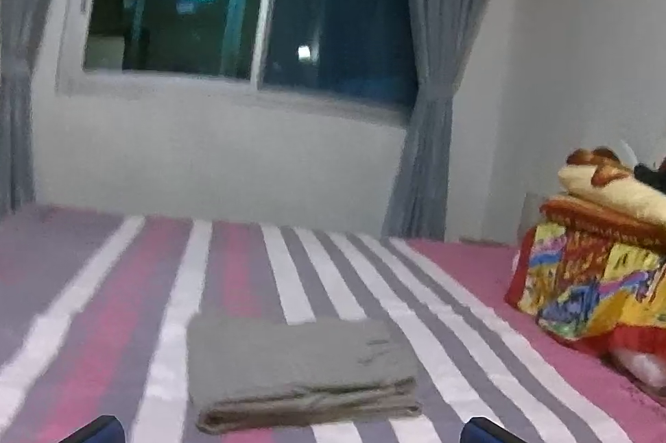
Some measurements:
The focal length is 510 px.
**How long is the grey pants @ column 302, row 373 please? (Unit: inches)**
Roughly 11.5 inches

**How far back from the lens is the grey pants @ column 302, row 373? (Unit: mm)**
Roughly 595 millimeters

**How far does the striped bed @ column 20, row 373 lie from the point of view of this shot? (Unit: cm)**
Roughly 58.2 centimeters

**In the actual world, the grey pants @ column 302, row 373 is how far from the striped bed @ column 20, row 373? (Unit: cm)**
Roughly 35.9 centimeters

